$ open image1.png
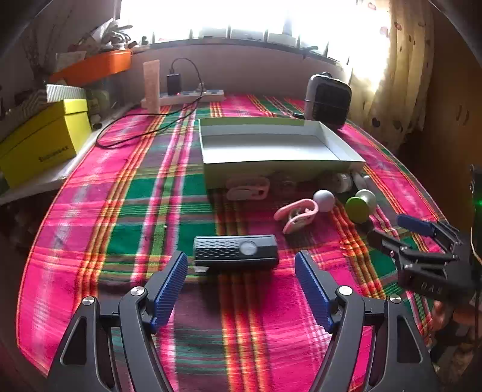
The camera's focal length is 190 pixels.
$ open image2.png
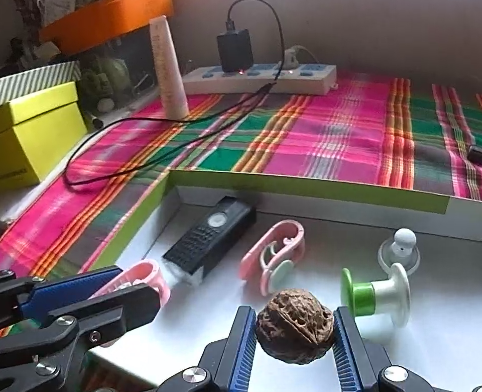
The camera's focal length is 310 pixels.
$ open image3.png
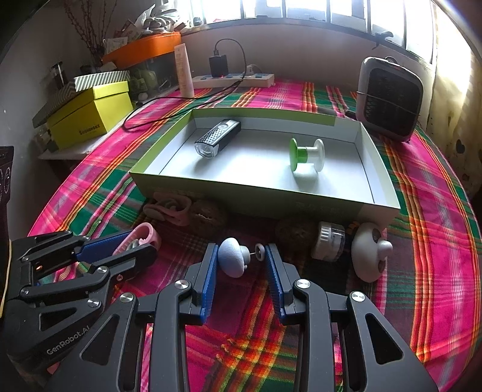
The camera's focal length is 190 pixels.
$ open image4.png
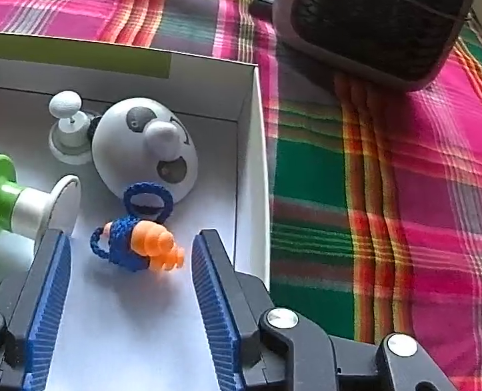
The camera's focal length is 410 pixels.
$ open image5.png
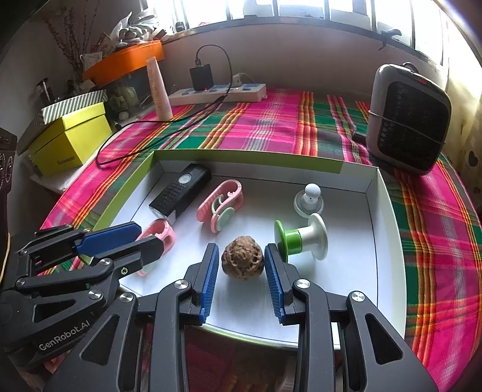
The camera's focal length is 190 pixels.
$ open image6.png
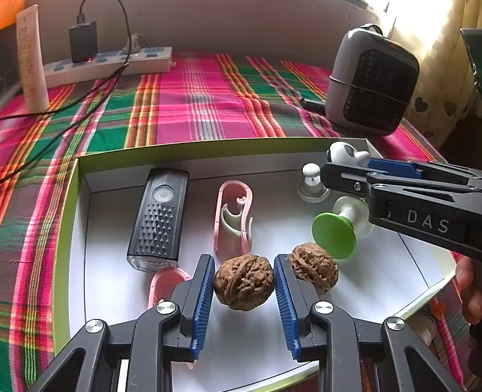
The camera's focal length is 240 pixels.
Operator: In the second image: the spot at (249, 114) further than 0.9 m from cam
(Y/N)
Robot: N
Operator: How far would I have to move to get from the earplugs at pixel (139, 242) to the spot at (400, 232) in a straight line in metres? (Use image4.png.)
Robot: Roughly 0.122 m.
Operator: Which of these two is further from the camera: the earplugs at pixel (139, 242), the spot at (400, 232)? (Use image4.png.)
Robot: The spot at (400, 232), I'd say.
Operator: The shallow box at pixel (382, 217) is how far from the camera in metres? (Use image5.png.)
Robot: 0.118 m.
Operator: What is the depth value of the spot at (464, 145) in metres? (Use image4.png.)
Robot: Looks like 0.238 m.
